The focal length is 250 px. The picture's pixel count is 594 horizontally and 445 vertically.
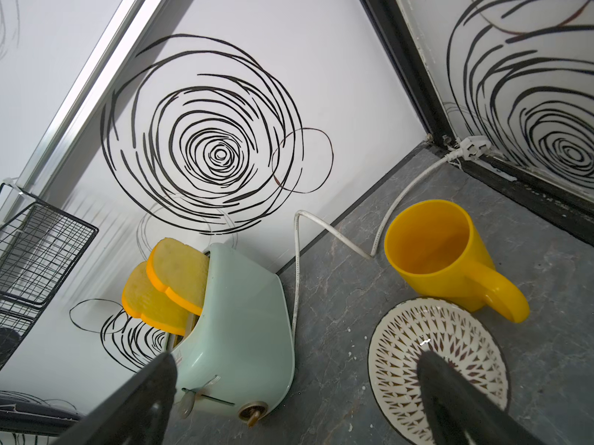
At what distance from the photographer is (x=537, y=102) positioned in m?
0.252

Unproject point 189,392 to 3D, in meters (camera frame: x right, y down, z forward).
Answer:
(-0.125, 0.183, 0.290)

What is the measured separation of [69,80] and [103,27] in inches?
3.28

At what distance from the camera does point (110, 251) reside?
0.501m

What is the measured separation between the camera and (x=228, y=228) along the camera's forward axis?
51.4 cm

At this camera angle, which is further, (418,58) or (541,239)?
(418,58)

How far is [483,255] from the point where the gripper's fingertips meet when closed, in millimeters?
208

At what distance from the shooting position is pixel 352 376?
0.317 metres

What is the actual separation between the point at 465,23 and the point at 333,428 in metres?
0.451

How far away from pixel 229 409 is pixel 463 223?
351 mm

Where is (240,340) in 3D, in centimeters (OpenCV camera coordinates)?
(-7.2, 14.1, 31.9)

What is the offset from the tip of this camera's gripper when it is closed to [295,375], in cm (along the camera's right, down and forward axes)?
(-0.4, 16.6, 28.4)

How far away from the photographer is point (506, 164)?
1.188 ft

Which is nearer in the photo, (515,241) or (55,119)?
(515,241)

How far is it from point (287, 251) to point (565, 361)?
435 millimetres

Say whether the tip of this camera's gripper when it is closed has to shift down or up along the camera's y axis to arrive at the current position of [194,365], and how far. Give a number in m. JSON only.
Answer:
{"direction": "down", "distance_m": 0.103}

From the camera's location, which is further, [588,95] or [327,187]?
[327,187]

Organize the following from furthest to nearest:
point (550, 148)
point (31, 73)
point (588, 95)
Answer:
point (31, 73), point (550, 148), point (588, 95)

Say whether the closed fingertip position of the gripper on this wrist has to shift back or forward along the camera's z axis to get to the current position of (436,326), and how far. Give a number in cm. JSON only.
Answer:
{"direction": "forward", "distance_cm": 15.6}

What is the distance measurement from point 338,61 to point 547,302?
14.81 inches

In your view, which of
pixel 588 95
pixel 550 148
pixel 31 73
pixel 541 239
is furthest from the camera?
pixel 31 73

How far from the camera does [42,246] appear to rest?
0.439 m

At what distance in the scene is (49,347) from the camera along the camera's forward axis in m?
0.611

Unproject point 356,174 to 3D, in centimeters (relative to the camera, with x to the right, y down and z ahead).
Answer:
(11.8, -8.8, 48.9)

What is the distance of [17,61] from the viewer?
32.0cm

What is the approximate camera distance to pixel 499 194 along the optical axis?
30.7 centimetres

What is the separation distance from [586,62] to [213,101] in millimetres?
408
